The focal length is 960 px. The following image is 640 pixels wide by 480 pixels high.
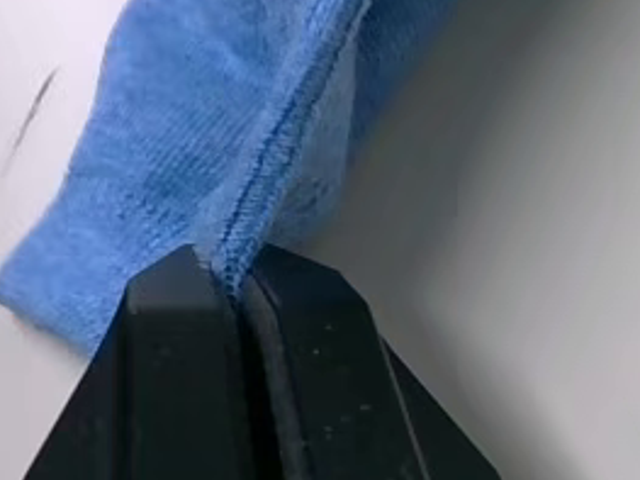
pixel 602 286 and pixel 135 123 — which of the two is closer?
pixel 602 286

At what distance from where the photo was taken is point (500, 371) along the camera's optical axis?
0.345 ft

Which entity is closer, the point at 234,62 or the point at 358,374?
the point at 358,374

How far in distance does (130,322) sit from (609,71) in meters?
0.07

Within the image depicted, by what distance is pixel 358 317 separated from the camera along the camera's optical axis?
7.9 cm

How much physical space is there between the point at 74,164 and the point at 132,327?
0.217ft

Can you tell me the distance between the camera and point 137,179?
0.12 m

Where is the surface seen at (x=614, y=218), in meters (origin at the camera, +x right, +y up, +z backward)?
(0.031, 0.002, -0.108)

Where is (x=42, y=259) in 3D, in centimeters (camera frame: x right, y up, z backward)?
(-3.9, -0.3, -12.9)

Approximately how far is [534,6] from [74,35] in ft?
0.26

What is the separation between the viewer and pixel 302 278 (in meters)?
0.09

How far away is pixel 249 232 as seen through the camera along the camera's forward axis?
0.299ft

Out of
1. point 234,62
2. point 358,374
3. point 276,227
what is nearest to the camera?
point 358,374

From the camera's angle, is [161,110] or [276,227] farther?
[161,110]

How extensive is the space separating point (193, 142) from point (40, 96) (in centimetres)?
4.6

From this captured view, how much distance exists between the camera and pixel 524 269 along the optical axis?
109 millimetres

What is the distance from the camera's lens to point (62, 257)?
0.13 m

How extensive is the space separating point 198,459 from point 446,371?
1.88 inches

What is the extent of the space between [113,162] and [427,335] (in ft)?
0.16

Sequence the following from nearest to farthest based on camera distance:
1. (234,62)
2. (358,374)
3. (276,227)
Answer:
(358,374), (276,227), (234,62)

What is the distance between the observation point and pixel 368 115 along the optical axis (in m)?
0.12

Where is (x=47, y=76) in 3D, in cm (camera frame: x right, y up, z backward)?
(-4.7, 2.8, -15.7)

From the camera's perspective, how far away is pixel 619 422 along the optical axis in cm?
10.0
